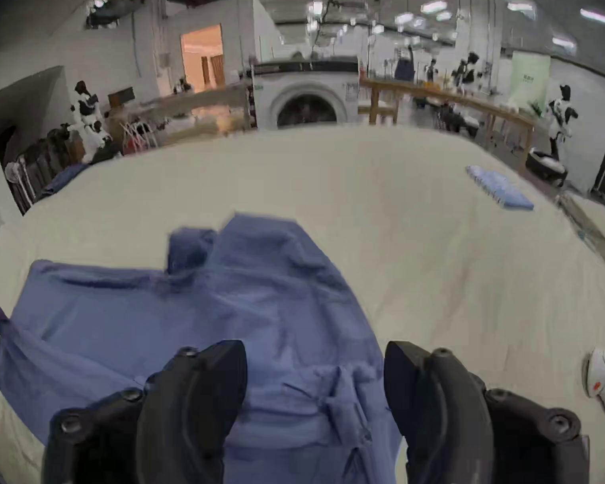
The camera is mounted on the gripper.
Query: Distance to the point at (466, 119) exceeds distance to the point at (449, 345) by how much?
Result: 263.1 cm
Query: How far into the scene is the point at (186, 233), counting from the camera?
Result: 22.2 cm
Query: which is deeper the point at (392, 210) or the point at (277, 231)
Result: The point at (392, 210)
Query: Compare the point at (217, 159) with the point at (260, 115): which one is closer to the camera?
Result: The point at (217, 159)
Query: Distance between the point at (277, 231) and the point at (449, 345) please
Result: 22.3 cm
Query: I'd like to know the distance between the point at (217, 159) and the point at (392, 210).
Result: 46.6 cm
